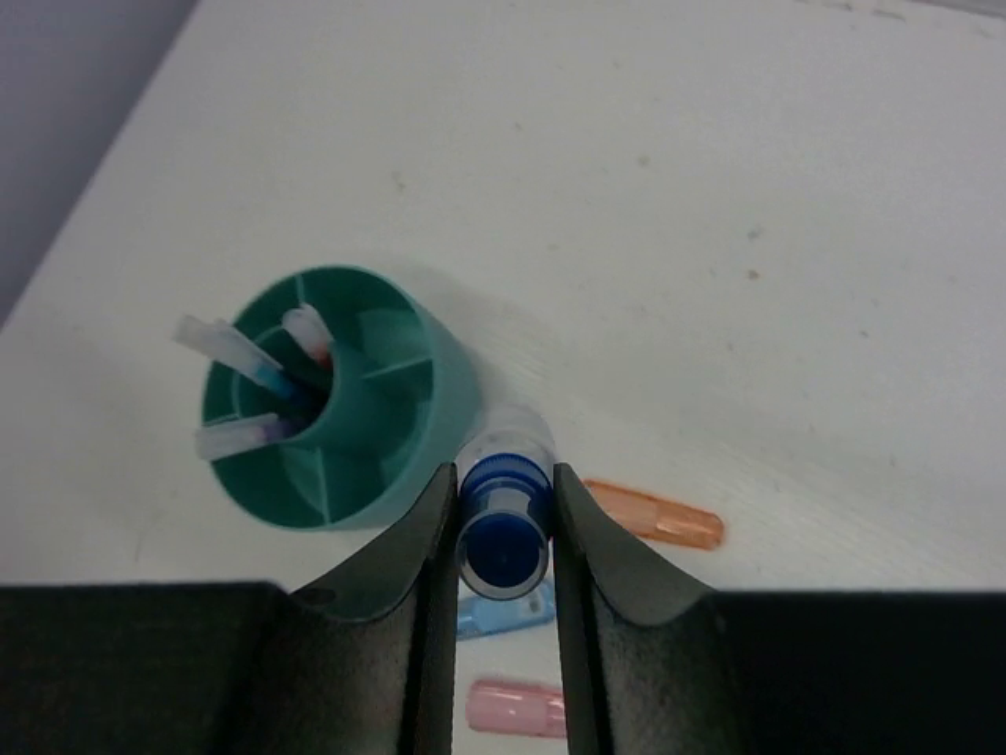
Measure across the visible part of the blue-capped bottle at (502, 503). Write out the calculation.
Real span ≈ 1.6 cm
Edge pixels: (461, 503), (552, 503)
Span in the image = 552 - 461 = 91 px
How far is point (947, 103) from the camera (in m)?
0.358
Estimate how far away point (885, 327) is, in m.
0.344
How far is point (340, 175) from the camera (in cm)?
46.3
